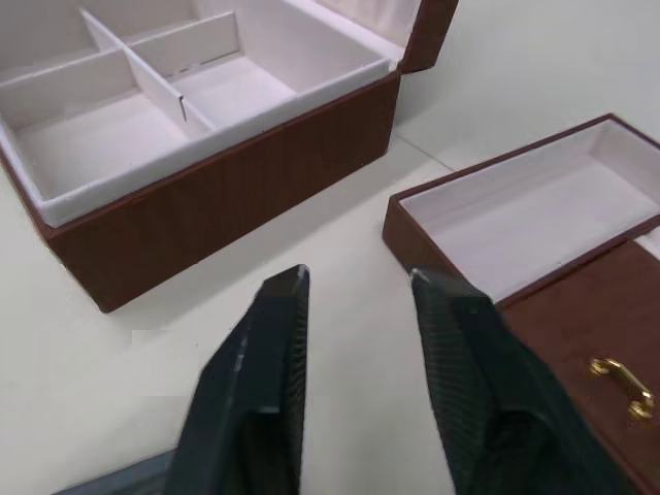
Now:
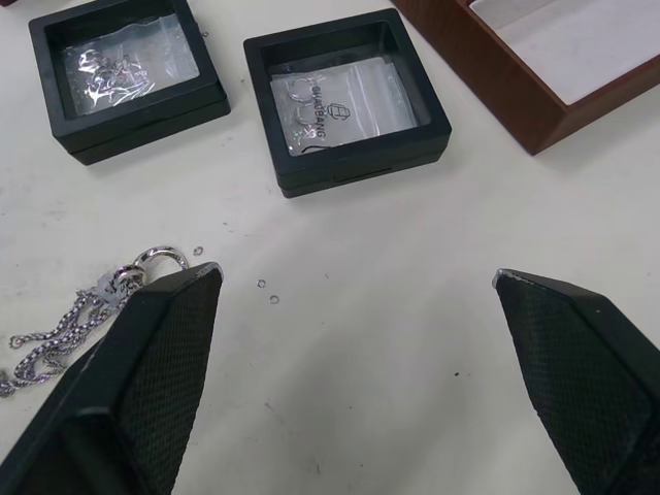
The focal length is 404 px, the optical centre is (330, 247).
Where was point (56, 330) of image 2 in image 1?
out of view
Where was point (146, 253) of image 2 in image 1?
out of view
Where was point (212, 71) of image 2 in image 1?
out of view
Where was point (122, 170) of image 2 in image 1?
out of view
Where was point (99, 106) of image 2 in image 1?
out of view
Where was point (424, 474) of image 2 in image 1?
out of view
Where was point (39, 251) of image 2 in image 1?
out of view
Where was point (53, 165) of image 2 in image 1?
out of view
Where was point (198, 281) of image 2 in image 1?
on the gripper
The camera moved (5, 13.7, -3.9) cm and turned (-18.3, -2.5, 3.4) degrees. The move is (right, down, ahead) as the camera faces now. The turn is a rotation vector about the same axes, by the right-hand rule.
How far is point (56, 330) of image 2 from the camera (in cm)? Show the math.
In image 1: out of view, so can't triangulate
Depth ≈ 13.8 cm
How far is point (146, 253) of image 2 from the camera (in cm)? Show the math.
In image 1: out of view, so can't triangulate
Depth ≈ 14.8 cm
